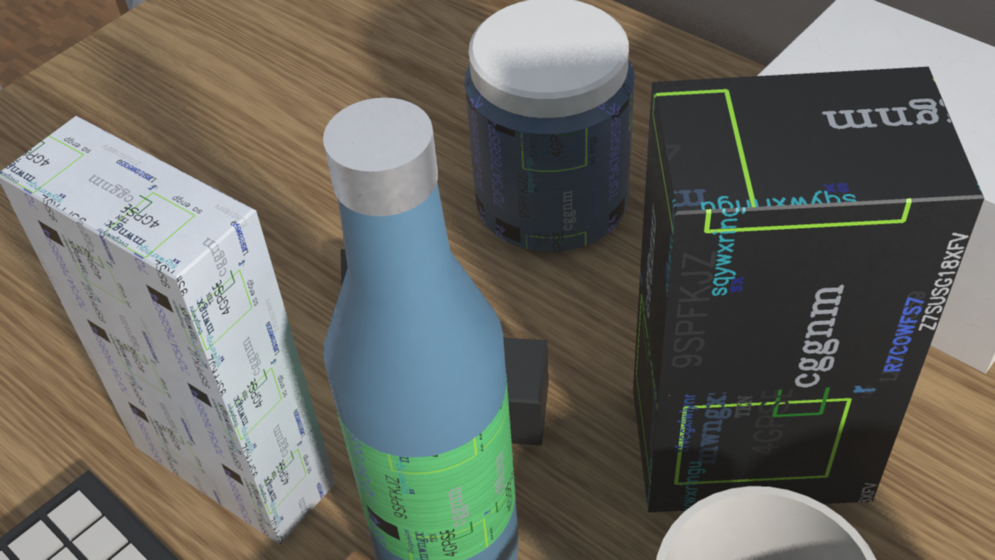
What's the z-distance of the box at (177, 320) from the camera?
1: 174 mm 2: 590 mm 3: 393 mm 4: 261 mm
3
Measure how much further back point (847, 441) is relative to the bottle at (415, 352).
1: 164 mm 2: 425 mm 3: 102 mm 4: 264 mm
3
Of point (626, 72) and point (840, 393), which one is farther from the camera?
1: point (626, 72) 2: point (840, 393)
1
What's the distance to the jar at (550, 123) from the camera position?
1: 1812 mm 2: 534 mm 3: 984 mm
2
